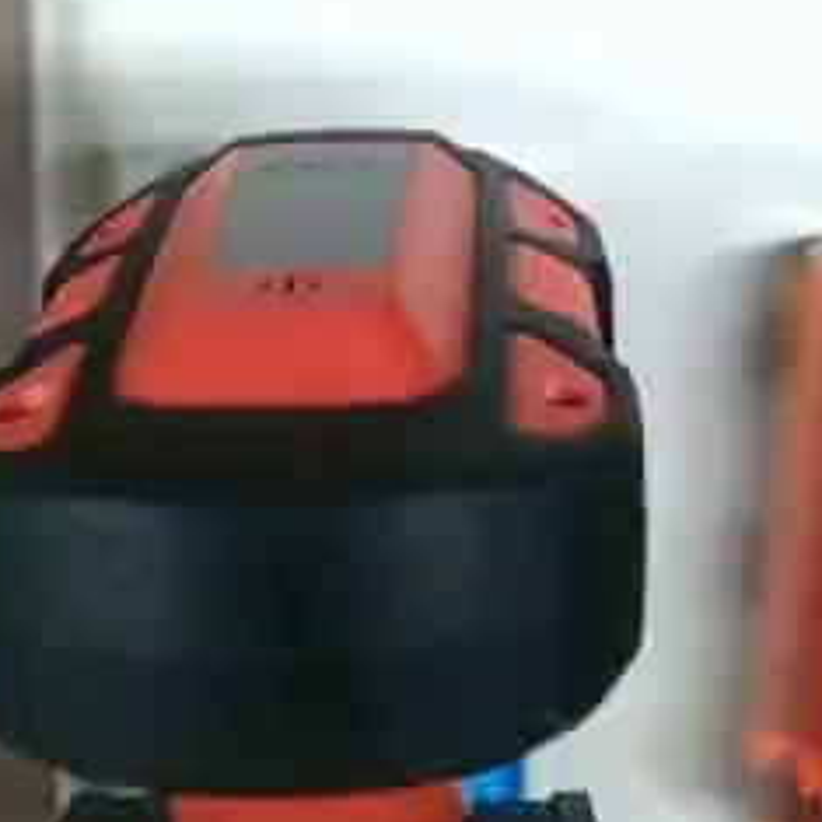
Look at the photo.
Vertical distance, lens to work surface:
29.6 cm.
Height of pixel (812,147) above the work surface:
0.0 cm.
